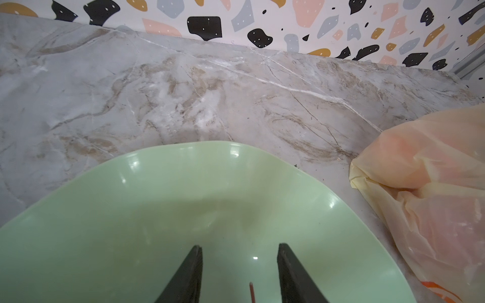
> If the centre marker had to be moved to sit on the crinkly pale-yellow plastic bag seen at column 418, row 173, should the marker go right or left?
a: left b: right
b: right
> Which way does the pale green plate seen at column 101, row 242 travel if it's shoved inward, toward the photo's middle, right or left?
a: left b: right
b: right
